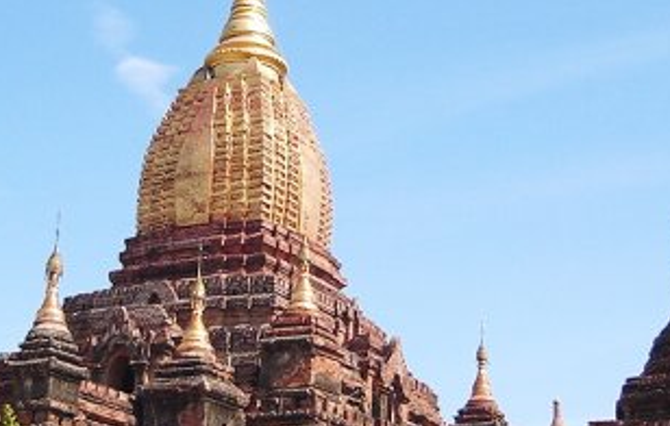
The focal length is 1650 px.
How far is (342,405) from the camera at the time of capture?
3613 centimetres

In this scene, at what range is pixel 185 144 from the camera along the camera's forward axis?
45317 millimetres

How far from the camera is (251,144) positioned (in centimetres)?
4472

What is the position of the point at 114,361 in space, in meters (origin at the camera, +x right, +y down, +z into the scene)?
(-5.38, 3.62, 39.90)

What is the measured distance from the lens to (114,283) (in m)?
44.4

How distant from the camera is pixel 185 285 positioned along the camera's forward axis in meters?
42.0

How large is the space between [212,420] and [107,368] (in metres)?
6.49

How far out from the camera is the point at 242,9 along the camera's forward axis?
49.6m

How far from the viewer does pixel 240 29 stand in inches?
1923

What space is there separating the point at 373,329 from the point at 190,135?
7551 mm

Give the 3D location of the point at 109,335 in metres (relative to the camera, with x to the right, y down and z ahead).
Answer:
(-5.51, 3.00, 40.12)

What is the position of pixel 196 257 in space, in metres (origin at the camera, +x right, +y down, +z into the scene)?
(-3.62, 1.17, 43.14)

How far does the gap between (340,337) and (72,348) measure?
407 inches

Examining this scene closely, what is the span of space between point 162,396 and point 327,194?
13888 mm

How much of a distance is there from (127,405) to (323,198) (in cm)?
1305

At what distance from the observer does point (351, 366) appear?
40329 mm

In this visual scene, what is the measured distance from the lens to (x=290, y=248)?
43.6m

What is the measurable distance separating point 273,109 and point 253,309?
6.86 m
